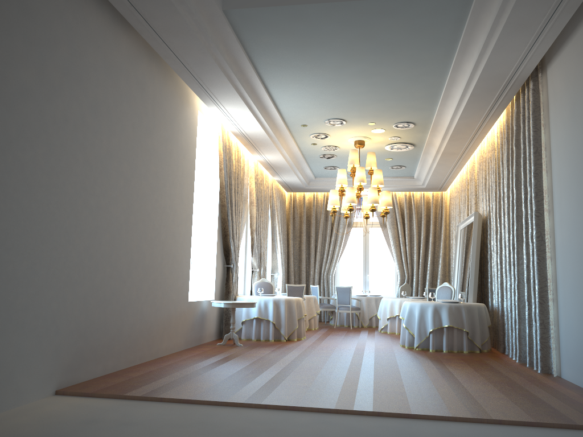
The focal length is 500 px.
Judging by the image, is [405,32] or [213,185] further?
[213,185]

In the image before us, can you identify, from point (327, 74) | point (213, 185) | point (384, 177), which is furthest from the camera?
point (384, 177)

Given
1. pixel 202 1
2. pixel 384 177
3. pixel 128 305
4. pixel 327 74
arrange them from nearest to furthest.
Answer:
pixel 202 1, pixel 128 305, pixel 327 74, pixel 384 177

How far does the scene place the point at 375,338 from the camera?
427 inches

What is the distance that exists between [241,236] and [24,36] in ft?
23.2

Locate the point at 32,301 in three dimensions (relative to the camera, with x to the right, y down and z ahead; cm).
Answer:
(-234, 75, 457)

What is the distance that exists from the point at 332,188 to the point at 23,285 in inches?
458

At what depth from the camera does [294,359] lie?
7.40m

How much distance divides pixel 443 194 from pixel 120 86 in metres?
11.6

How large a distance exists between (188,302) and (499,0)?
6176 millimetres

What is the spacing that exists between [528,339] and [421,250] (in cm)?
811

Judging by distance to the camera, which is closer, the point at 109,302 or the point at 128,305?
the point at 109,302

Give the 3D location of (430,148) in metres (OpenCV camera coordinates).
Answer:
(3.18, -1.60, 11.57)

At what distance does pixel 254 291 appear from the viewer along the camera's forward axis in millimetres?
11590

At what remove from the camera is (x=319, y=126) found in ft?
33.8

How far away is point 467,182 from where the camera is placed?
1232 centimetres

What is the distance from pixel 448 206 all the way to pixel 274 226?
5.42m

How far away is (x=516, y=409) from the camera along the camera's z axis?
4599 mm

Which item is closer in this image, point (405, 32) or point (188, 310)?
point (405, 32)

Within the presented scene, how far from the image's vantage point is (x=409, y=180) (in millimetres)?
14904

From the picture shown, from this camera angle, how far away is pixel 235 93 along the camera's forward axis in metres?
7.95

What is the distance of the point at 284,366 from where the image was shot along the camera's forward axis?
675 centimetres

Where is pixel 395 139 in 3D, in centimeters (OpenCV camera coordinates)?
(228, -173, 1109)
